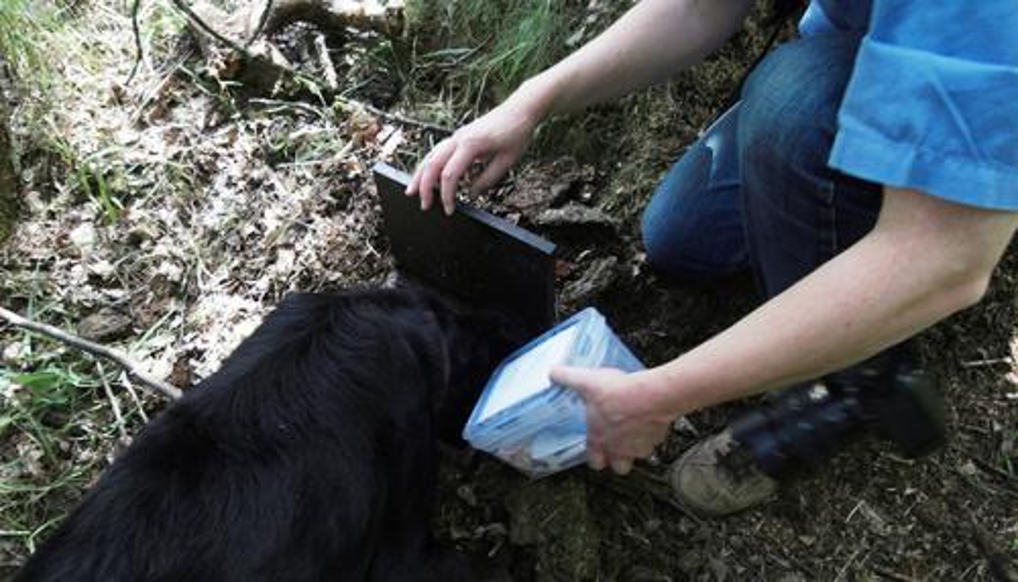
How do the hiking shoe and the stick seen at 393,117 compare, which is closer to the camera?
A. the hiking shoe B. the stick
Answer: A. the hiking shoe
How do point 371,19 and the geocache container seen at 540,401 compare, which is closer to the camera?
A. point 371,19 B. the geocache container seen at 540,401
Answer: B. the geocache container seen at 540,401
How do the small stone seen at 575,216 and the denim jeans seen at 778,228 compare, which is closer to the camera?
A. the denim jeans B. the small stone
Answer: A. the denim jeans
